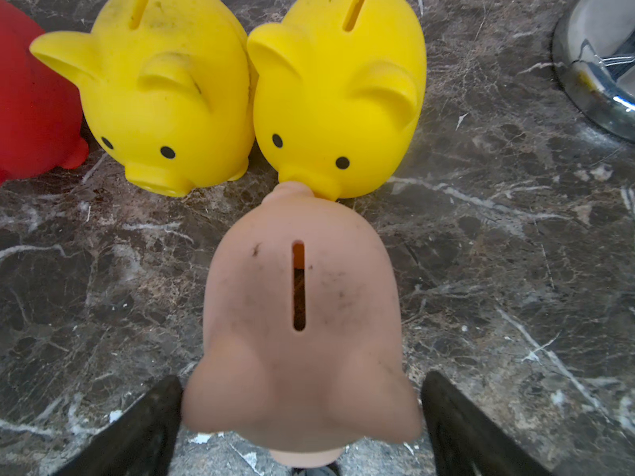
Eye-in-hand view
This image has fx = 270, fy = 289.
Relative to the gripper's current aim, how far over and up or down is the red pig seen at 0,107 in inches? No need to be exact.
7 inches to the left, 3 inches up

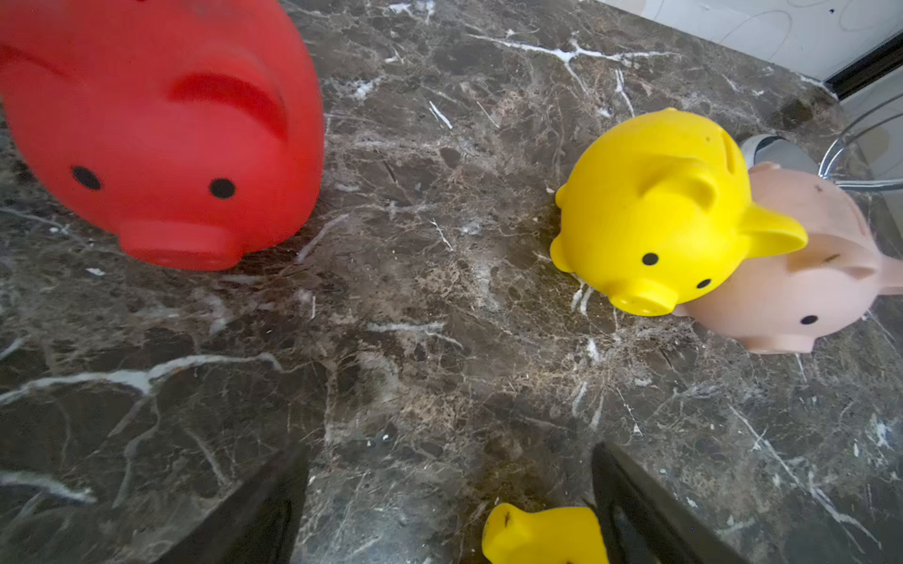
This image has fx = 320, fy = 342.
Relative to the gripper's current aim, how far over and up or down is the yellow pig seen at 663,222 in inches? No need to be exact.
4 inches to the right, 2 inches up

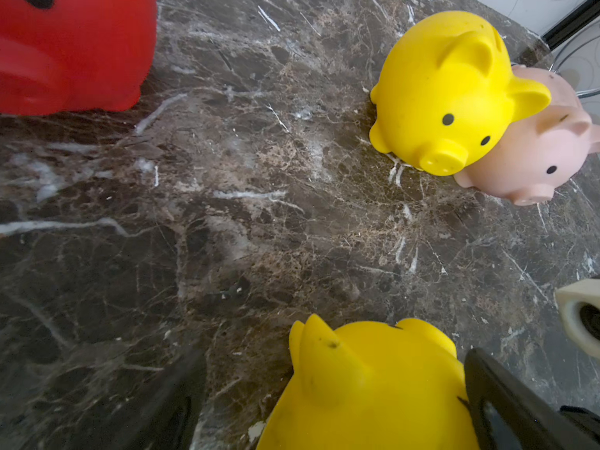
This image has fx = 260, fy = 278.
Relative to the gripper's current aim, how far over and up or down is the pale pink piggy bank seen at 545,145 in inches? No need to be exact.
7 inches to the right, 2 inches up

